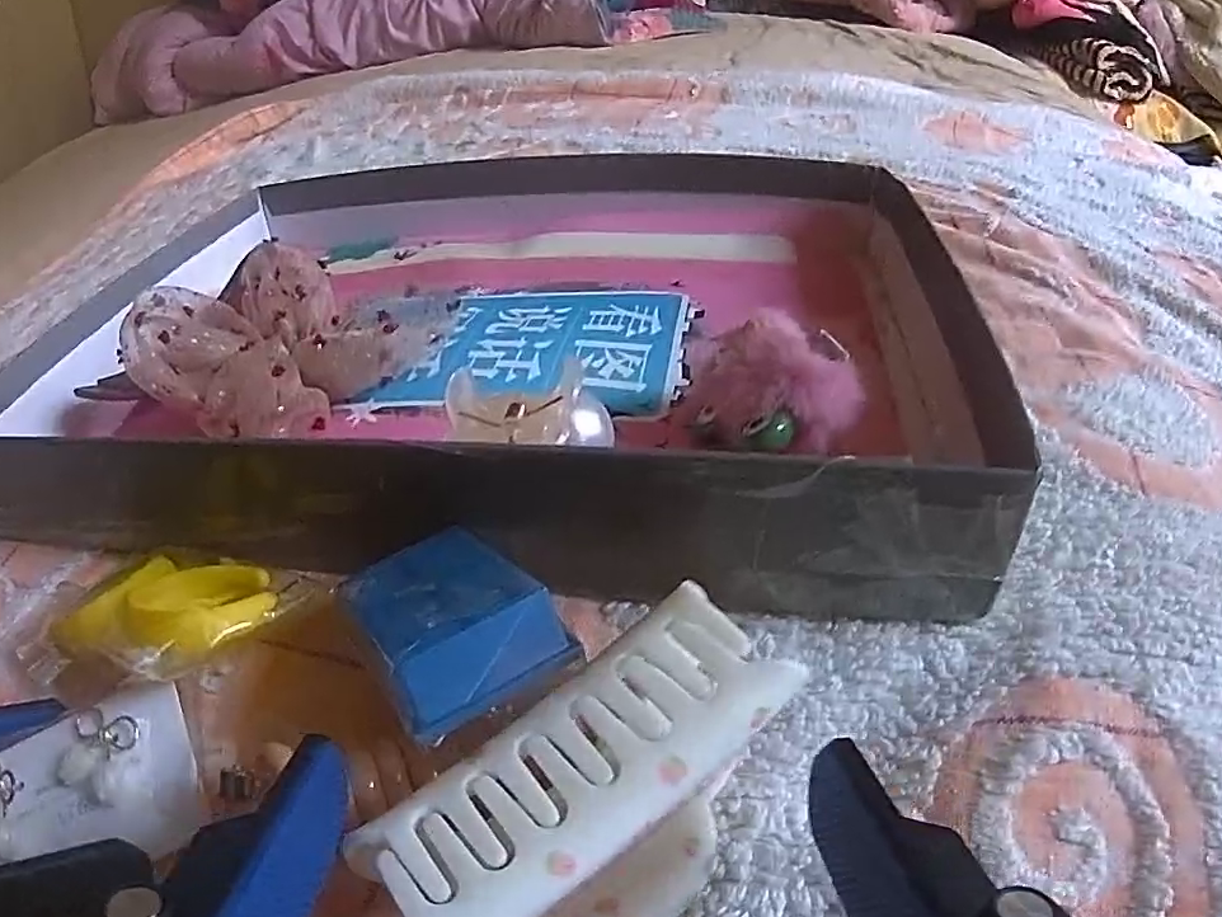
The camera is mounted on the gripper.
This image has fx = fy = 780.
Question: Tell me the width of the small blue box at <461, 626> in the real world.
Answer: ~2.9cm

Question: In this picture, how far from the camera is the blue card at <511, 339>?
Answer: ~24.8cm

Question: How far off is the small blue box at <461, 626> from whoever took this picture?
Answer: ~12.4cm

